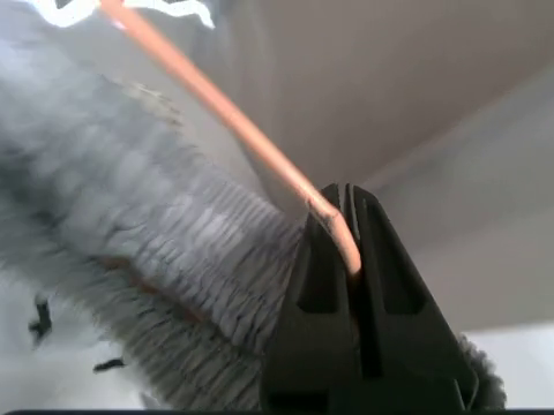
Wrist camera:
(1) need distance the surface at (343,161) to the surface at (371,149)
Report lengths in inches. Answer in a sentence.
Solution: Going straight from the surface at (343,161) to the surface at (371,149) covers 4.6 inches.
(2) The surface at (9,349) and the surface at (326,77): which one is nearer to the camera? Answer in a sentence.
Solution: For the surface at (9,349) versus the surface at (326,77), closer to the camera is the surface at (9,349).
(3) the surface at (290,52) vs the surface at (386,118), which is further away
Answer in a sentence.
Solution: Out of the surface at (290,52) and the surface at (386,118), the one further from the camera is the surface at (290,52).
(4) What's the range from the camera to the surface at (371,149)? Report lengths in inches. Answer in a sentence.
Solution: From the viewpoint of this photo, the surface at (371,149) is 44.3 inches away.
(5) depth of the surface at (343,161)
Report lengths in inches. Answer in a sentence.
Solution: The picture puts the surface at (343,161) at a depth of 47.7 inches.
(6) Judging from the image, how far is the surface at (386,118) from the surface at (326,77)? Report lengths in inches. Answer in a sentence.
Solution: The straight-line distance between the surface at (386,118) and the surface at (326,77) is 10.1 inches.
(7) How much is the distance from the surface at (10,354) to the surface at (9,349)? Report lengths in inches. Answer in a sentence.
Solution: The direct distance between the surface at (10,354) and the surface at (9,349) works out to 0.5 inches.
